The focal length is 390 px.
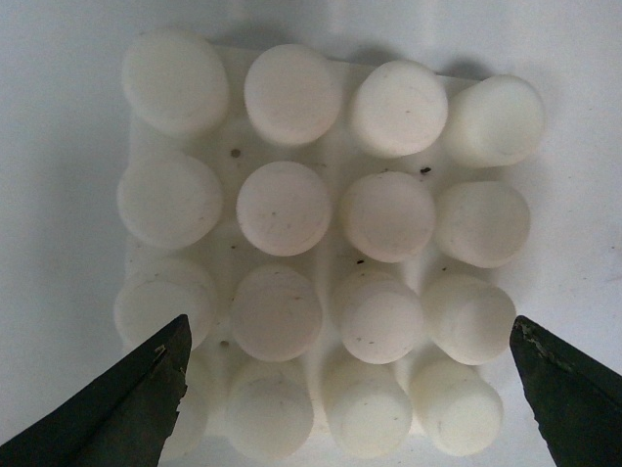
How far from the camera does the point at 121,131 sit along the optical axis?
0.401ft

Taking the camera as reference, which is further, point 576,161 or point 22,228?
point 576,161

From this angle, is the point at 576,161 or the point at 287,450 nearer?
the point at 287,450

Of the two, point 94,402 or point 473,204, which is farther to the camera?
point 473,204

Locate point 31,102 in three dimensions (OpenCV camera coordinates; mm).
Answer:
(-85, -40, 118)

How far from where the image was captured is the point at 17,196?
4.72 inches

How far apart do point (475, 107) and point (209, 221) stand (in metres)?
0.090

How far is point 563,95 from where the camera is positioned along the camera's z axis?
0.140 meters

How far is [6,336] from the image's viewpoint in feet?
0.406

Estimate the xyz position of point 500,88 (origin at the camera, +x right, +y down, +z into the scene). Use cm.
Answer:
(5.9, -4.5, 12.2)

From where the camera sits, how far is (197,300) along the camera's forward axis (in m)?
0.114

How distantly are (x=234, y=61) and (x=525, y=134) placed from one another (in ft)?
0.314

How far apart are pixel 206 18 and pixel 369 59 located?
5.4cm

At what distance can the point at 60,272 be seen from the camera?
12.4 cm

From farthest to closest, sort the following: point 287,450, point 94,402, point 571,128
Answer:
point 571,128 → point 287,450 → point 94,402

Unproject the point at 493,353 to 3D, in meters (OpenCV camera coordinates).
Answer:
(0.059, 0.039, 0.124)

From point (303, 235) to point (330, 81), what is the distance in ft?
0.149

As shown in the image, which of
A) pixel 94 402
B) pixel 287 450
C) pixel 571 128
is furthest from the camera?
pixel 571 128

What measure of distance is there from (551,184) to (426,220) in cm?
5.9

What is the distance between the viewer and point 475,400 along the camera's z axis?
12.5 centimetres

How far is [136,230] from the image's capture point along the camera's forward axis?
0.109 m

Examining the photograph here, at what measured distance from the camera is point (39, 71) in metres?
0.117
